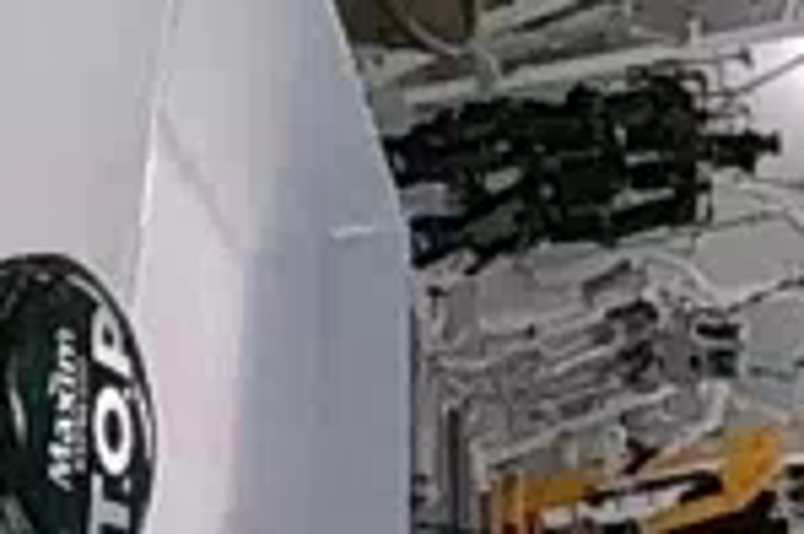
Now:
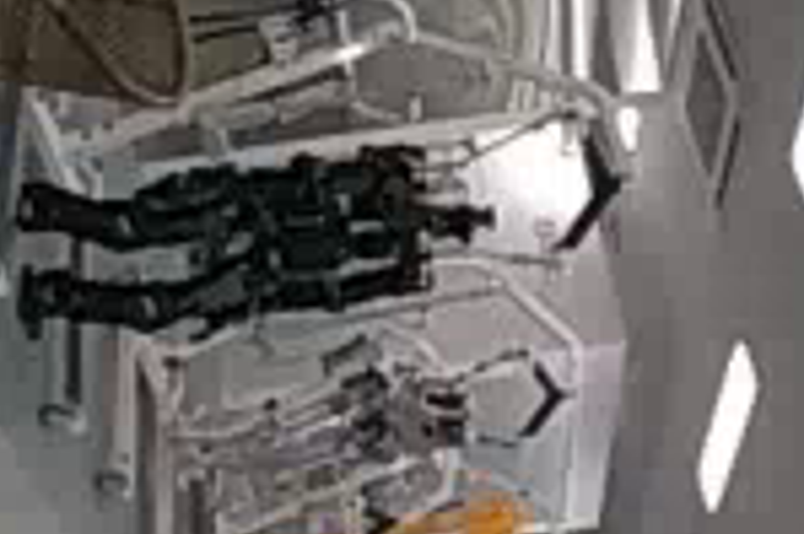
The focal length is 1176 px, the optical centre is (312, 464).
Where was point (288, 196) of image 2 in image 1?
[564, 132]
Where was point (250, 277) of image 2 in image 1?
[522, 211]
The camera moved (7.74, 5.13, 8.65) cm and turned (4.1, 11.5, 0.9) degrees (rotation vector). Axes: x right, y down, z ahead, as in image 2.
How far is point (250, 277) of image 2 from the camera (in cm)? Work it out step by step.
Match in image 1: (522, 211)
Lens distortion: small
Corrected for the turn = (522, 211) rotated by (-4.1, -11.5, -0.9) degrees = (279, 300)
Disparity in x = 279 - 250 = 29 px
Pixels from centre = 279 - 312 = -33 px
Depth = (focal length * move right - pixels from centre * move ahead) / disparity = (1176 * 7.74 - (-33) * 8.65) / 29 = (9102.24 - (-285.45)) / 29 = 9387.69 / 29 = 323.7 cm
